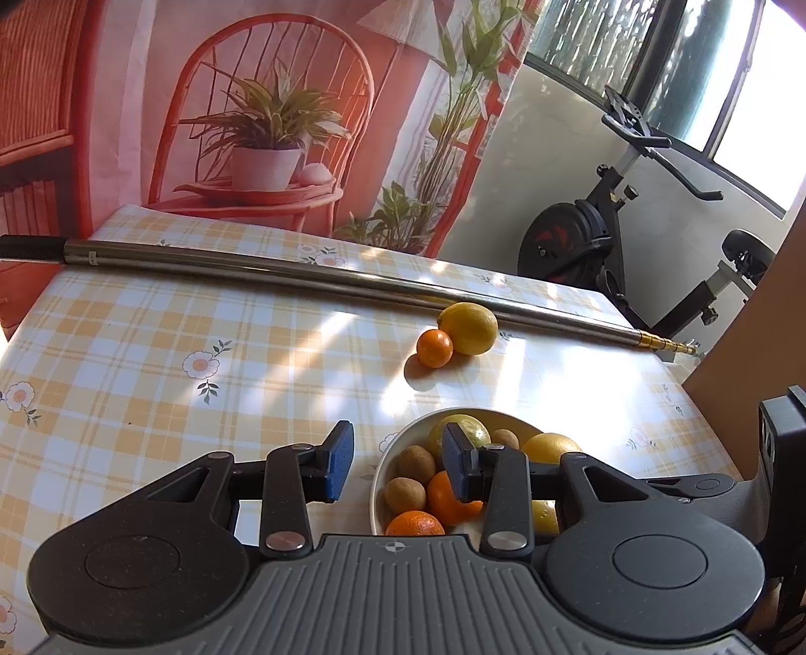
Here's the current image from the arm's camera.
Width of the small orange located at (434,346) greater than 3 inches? No.
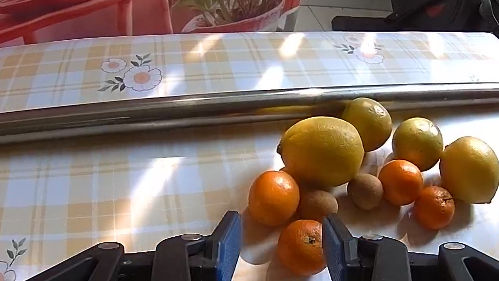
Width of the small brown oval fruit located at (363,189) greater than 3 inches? No.
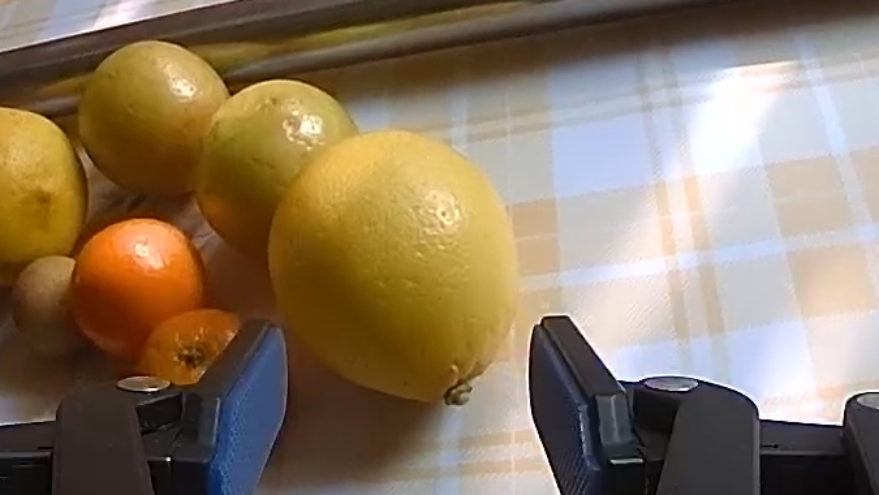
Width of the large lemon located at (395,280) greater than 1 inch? Yes.
